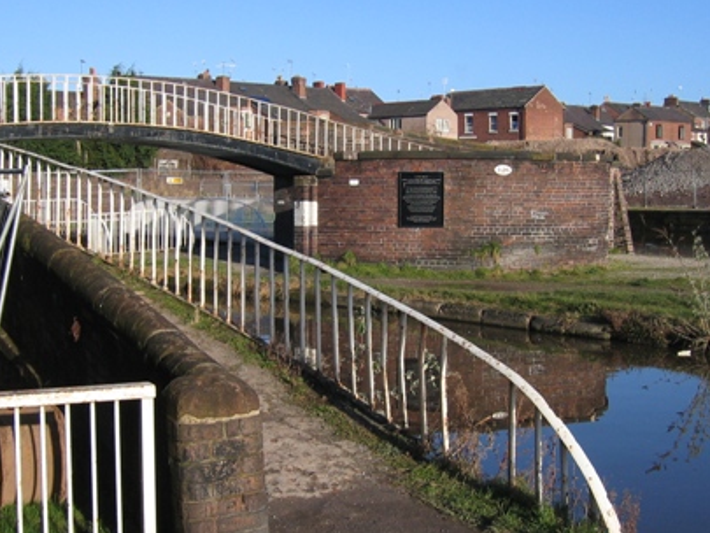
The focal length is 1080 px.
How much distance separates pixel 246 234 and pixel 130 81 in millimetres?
13491

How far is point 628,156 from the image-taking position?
7302 centimetres

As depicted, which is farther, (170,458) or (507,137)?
(507,137)

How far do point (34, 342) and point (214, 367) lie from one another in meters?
3.95

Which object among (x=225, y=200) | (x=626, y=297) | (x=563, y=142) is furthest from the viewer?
(x=563, y=142)

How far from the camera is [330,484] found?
6.61m

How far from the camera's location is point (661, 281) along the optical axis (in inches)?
784

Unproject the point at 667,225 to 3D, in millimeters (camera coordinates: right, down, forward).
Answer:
(12740, -1683, 44281)

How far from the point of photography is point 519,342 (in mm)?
15319

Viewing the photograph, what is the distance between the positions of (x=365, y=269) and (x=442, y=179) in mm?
2425

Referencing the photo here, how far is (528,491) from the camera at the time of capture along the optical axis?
6317mm

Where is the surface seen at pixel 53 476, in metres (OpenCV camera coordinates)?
(-1.73, 1.20, 6.13)

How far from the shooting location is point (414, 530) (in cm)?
582

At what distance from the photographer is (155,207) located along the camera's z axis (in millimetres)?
11973

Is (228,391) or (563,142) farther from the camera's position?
(563,142)

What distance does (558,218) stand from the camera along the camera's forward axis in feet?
72.8

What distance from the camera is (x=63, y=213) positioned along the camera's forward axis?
43.1 feet

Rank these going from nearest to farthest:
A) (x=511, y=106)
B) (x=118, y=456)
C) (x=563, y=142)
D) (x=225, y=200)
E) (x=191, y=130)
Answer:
(x=118, y=456) < (x=191, y=130) < (x=225, y=200) < (x=563, y=142) < (x=511, y=106)

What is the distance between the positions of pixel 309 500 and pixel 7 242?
2.52m

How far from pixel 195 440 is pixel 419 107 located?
7565 centimetres

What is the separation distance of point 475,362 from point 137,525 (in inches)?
314

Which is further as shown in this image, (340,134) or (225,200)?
(225,200)

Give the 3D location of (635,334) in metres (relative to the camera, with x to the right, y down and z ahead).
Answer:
(3.90, 0.94, 15.05)
